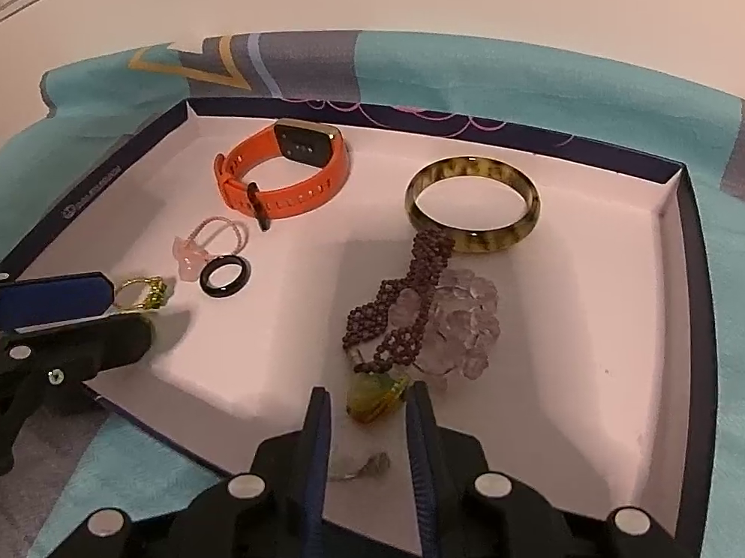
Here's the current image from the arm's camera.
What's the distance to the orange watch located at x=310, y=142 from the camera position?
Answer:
roughly 23.3 cm
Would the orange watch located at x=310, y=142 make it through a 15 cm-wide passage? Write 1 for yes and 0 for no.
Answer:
1
